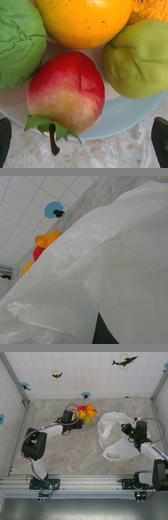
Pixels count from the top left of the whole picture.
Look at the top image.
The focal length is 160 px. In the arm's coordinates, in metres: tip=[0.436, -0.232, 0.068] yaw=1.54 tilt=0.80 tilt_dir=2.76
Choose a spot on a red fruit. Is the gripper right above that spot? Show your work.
Red fruit: pixel (67, 91)
Spot straight below the gripper: (76, 125)
Gap right in the picture ~ -0.008 m
Gap up in the picture ~ 0.022 m
Picture right, in the arm's axes = (cos(yaw), sin(yaw)) = (cos(1.54), sin(1.54)) = (0.031, 1.000)
Picture up, in the arm's axes = (-sin(yaw), cos(yaw)) = (-1.000, 0.031)
Move = gap right * picture right + gap up * picture up = -0.008 * (0.031, 1.000) + 0.022 * (-1.000, 0.031) = (-0.022, -0.007) m
Target = tip + move = (0.436, -0.232) + (-0.022, -0.007) = (0.414, -0.239) m
Distance to move = sqrt((-0.022)**2 + (-0.007)**2) = 0.023 m
Lined up (within 0.02 m)? 0.023 >= 0.02, so no
